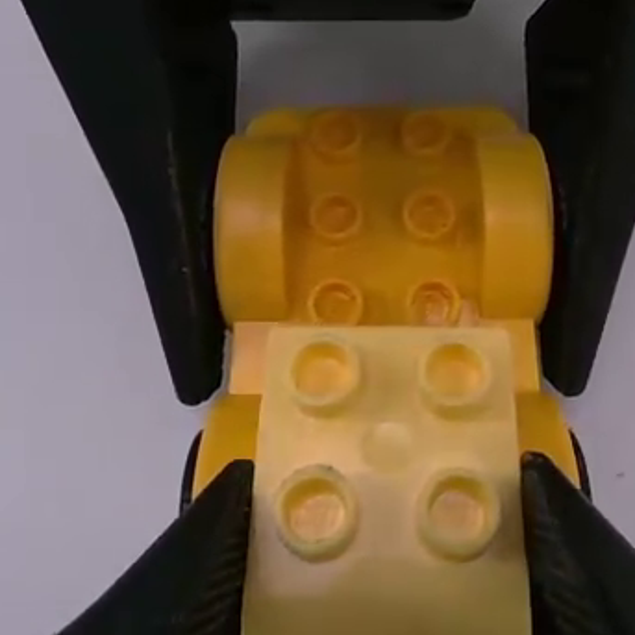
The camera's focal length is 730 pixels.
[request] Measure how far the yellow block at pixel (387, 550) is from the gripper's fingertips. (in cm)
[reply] 1.2
